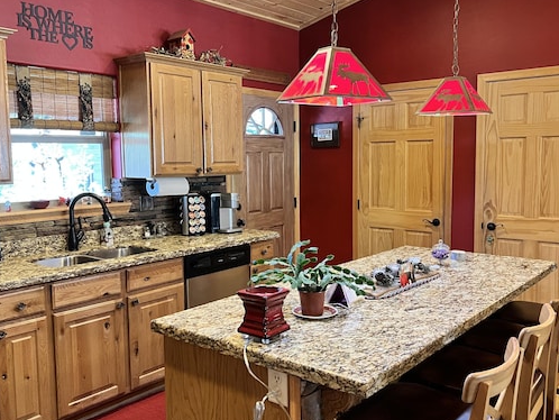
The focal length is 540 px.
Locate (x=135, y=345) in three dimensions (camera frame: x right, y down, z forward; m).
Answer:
(-0.92, 0.86, 3.43)

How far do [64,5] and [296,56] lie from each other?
258 centimetres

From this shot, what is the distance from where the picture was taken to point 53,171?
3.75 meters

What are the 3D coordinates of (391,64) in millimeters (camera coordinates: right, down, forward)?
(1040, -1353, 4996)

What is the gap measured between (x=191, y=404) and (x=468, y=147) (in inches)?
135

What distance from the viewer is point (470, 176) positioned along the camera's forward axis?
4596 mm

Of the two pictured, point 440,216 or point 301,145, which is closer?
point 440,216

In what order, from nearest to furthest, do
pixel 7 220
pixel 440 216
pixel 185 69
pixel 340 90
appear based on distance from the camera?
pixel 340 90 < pixel 7 220 < pixel 185 69 < pixel 440 216

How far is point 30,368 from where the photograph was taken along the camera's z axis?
2890 millimetres

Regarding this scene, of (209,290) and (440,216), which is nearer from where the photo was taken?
(209,290)

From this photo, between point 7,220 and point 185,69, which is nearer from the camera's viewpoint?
point 7,220

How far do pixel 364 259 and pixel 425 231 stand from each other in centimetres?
179

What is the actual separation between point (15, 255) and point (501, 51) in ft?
12.9

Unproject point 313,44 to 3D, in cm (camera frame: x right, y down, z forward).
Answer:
(35, -170, 551)

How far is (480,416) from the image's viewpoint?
58.8 inches

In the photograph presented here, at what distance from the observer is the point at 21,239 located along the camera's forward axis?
3.46m

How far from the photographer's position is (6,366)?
2777 millimetres

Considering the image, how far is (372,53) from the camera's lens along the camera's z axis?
16.8 ft

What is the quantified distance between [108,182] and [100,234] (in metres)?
0.43

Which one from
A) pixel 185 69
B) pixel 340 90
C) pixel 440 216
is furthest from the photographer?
pixel 440 216

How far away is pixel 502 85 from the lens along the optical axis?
172 inches

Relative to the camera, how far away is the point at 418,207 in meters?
4.93

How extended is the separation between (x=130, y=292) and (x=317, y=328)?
175 centimetres
